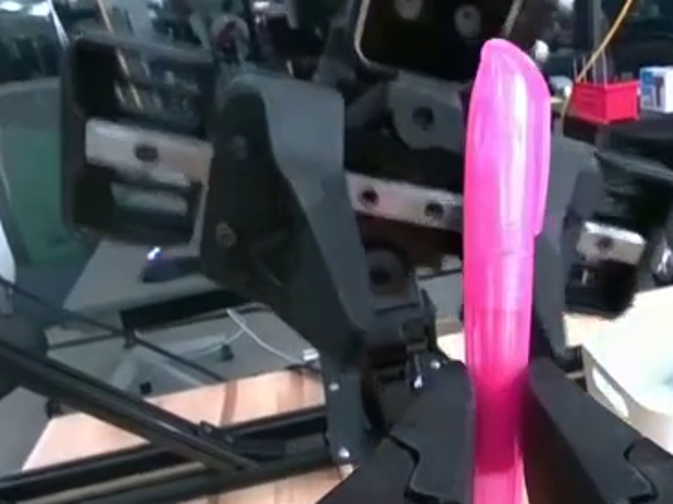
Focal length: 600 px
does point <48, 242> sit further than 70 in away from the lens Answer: yes
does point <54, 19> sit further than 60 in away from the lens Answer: yes
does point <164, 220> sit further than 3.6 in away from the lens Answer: yes
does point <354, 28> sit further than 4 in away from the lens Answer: yes
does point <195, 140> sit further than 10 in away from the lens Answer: no
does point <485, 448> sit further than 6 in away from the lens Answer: no
